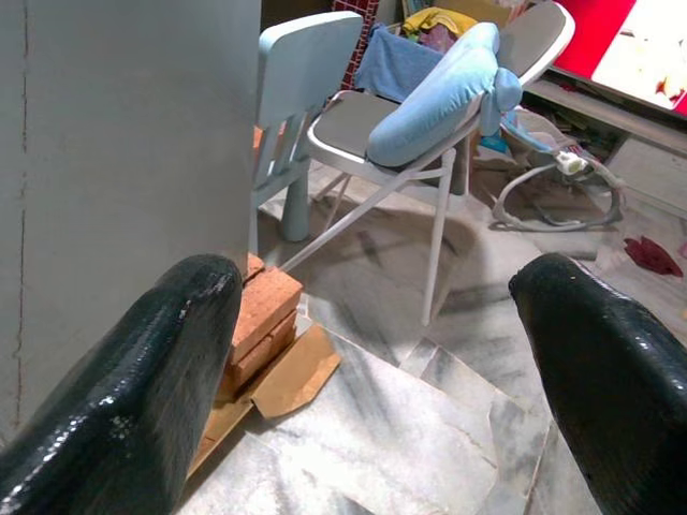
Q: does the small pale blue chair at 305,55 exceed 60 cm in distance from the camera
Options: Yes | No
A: Yes
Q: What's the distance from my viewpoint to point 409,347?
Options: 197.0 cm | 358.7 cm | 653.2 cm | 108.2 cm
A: 108.2 cm
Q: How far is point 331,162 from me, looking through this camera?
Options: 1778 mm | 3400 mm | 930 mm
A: 930 mm
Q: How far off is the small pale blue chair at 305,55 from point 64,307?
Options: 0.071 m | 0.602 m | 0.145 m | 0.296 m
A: 0.602 m
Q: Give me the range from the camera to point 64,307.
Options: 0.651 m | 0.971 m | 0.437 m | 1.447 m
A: 0.437 m
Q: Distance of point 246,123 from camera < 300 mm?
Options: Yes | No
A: No
